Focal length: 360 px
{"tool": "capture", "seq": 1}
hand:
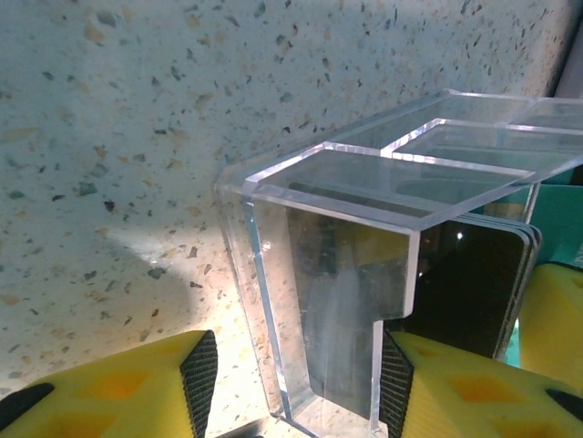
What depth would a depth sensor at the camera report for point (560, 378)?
~79 mm.
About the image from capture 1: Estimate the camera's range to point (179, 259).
~90 mm.
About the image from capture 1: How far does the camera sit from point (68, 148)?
~66 mm.
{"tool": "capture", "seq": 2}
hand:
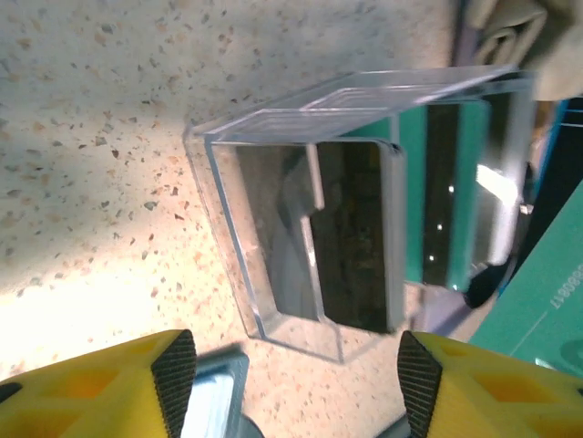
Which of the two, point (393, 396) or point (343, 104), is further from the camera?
Point (393, 396).
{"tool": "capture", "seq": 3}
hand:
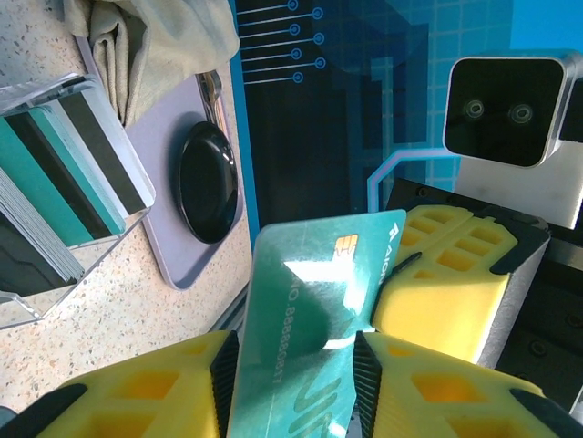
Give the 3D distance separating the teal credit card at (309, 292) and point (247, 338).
~17 mm.
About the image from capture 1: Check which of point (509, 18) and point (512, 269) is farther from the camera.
Point (509, 18).
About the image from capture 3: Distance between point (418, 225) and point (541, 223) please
~50 mm.
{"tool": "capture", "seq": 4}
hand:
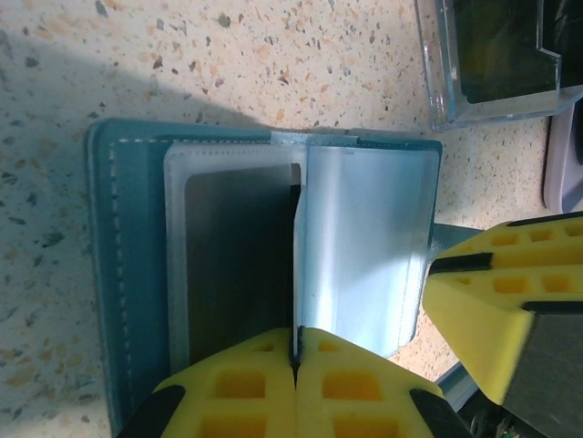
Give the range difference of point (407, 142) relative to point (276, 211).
~50 mm.
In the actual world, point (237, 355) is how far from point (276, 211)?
~45 mm.
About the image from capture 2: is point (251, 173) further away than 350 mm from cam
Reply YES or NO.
NO.
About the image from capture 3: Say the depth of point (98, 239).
~232 mm.
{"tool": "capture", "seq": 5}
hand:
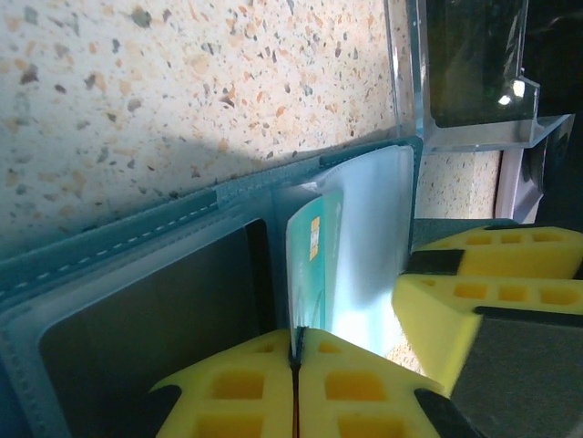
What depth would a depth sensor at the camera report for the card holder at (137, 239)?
~74 mm.
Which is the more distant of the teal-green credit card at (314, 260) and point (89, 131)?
The teal-green credit card at (314, 260).
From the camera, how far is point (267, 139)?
~97 mm.
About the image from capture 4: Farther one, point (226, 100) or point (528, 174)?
Point (528, 174).
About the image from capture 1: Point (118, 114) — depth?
~69 mm.
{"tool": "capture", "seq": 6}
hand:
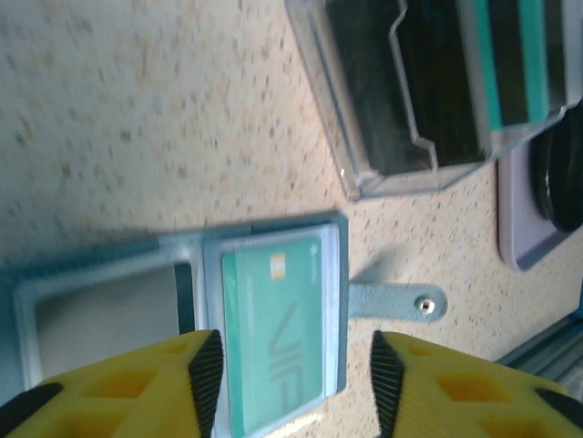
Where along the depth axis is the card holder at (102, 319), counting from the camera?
~122 mm.
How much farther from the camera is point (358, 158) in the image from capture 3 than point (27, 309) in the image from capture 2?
503 mm.
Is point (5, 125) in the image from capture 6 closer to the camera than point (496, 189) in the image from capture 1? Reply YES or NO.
NO.
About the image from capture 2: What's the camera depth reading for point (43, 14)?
~90 mm.
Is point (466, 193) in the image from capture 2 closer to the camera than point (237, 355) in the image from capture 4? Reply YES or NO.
NO.
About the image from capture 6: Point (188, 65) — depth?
~138 mm.
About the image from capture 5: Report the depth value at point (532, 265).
~132 mm.
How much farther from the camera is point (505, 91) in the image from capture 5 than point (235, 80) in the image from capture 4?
28 mm.
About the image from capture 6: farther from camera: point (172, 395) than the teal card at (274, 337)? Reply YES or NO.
NO.
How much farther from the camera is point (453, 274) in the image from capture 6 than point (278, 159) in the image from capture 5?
169 mm.
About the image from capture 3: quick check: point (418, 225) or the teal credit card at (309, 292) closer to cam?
The teal credit card at (309, 292).
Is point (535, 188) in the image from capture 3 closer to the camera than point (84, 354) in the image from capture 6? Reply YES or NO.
NO.
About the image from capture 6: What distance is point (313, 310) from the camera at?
~177 mm.
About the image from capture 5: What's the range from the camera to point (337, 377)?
~69 mm.
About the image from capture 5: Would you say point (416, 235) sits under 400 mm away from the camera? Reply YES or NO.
YES.
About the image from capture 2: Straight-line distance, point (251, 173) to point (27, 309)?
~85 mm.
